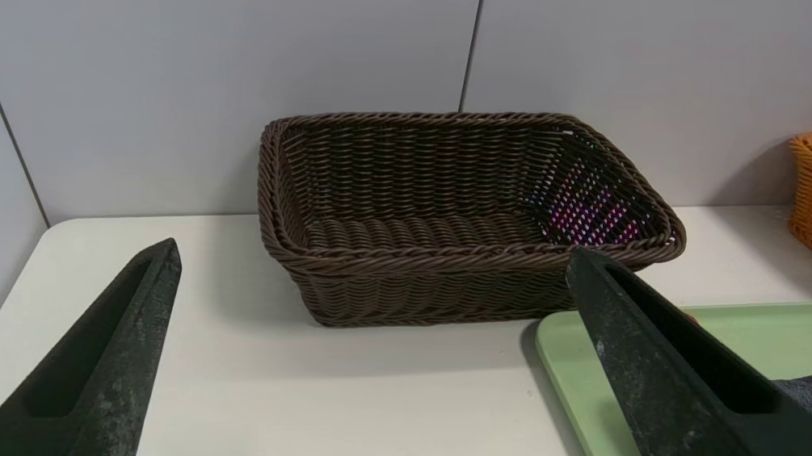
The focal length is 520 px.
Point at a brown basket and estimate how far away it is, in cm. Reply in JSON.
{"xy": [462, 222], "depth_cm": 51.1}
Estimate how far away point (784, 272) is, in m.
0.481
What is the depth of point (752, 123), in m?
0.502
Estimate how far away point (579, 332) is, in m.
0.412
